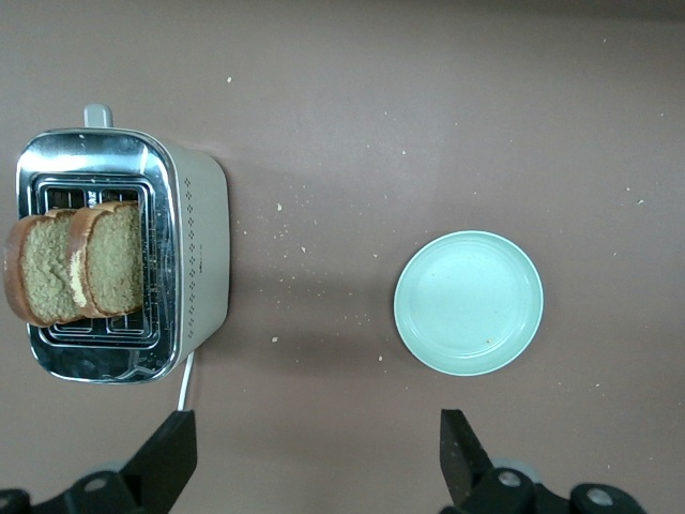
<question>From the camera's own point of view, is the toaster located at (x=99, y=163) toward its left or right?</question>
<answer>left</answer>
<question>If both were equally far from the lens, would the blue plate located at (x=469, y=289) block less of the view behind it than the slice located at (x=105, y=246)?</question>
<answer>no</answer>
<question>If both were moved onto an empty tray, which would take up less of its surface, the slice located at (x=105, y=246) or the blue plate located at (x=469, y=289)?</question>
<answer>the slice</answer>
